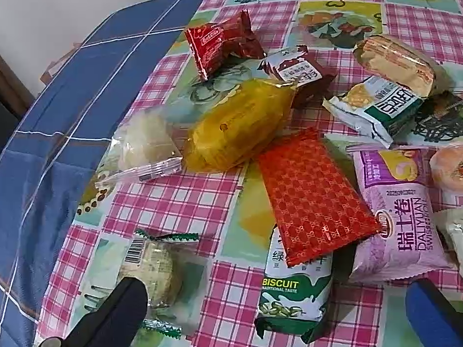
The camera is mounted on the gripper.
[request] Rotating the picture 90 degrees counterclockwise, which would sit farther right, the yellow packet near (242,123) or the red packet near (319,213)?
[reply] the red packet
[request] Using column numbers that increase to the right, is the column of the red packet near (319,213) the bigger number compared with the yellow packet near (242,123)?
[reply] yes
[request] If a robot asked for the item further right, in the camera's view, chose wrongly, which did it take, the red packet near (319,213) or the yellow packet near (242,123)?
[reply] the yellow packet
